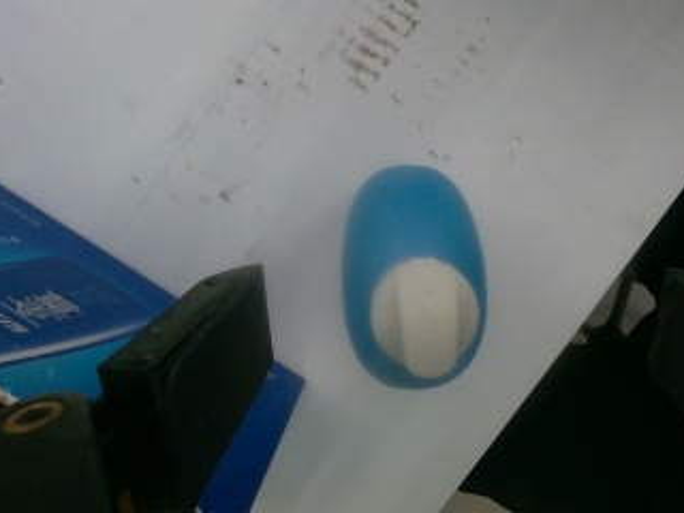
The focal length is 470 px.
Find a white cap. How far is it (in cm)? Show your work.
Pixel: (424, 304)
Edge pixels: (382, 281), (466, 346)
Apparent span = √((466 − 382)² + (346 − 281)²) = 106 px
True span ≈ 3.1 cm
Distance = focal length × true span / apparent span = 470 × 3.1 / 106 = 13.7 cm
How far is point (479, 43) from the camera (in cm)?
31.8
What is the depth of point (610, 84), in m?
0.329
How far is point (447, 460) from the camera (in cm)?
34.7
